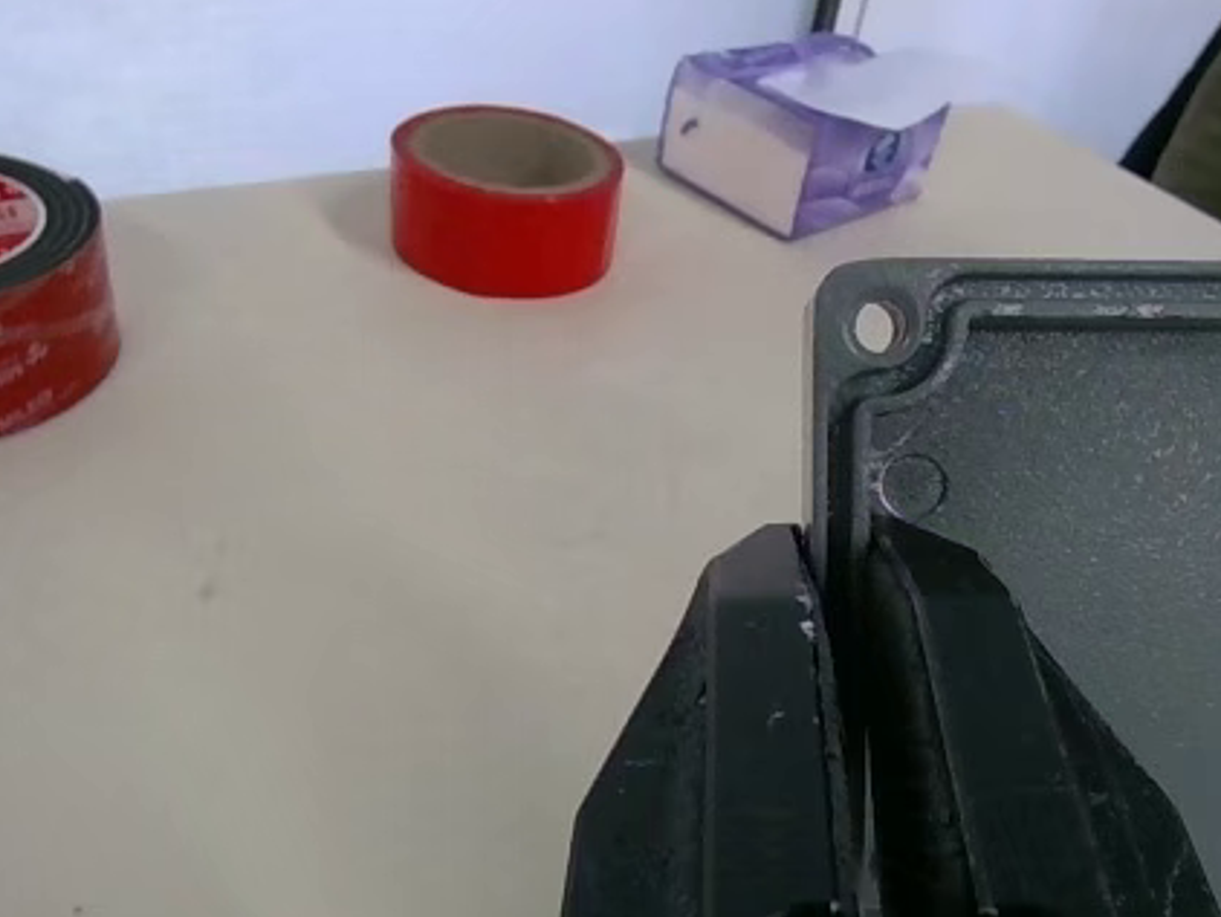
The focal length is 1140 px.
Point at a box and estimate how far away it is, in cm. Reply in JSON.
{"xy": [814, 131], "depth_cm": 54.0}
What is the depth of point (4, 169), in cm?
39.8
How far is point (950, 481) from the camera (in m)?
0.103
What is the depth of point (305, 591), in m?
0.328
